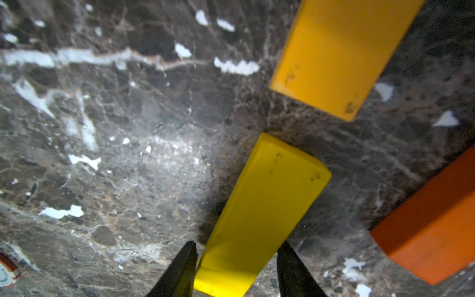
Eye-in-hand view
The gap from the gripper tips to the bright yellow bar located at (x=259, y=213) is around 1.4 in.
